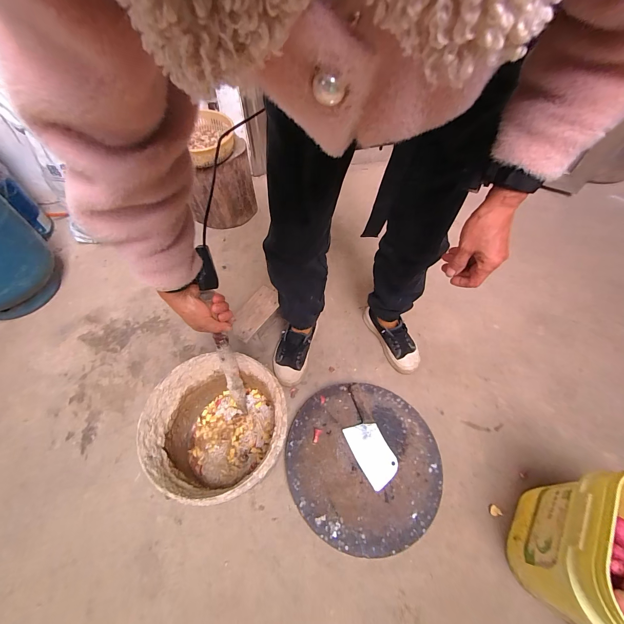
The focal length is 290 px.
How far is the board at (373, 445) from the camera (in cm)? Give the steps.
Edge pixels: (363, 383), (363, 558)
Actual size ≈ 42.5 cm
Size in the image = 558 - 383 = 175 px
Depth = focal length × actual size / size in the image = 290 × 42.5 / 175 = 70.4 cm
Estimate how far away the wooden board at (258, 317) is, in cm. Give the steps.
Edge pixels: (275, 290), (235, 335)
Actual size ≈ 17.4 cm
Size in the image = √((275 - 235)² + (335 - 290)²) = 60 px
Depth = focal length × actual size / size in the image = 290 × 17.4 / 60 = 84.1 cm
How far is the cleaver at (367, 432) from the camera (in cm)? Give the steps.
Edge pixels: (348, 388), (397, 471)
Actual size ≈ 23.7 cm
Size in the image = √((397 - 348)² + (471 - 388)²) = 96 px
Depth = focal length × actual size / size in the image = 290 × 23.7 / 96 = 71.6 cm
